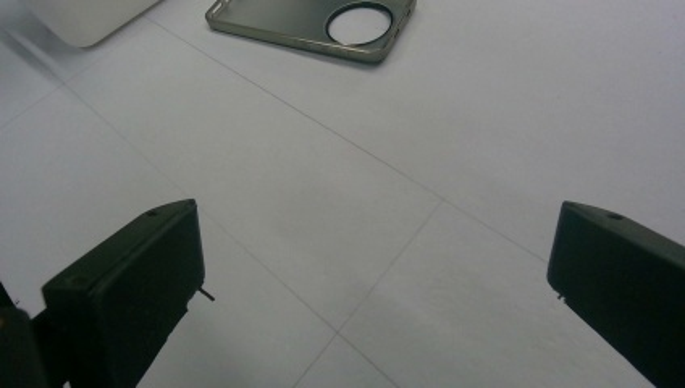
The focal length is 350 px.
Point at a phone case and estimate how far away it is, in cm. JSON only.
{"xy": [312, 21], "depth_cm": 28.9}
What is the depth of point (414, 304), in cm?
17.7
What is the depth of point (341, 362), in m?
0.168
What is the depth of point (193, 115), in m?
0.257
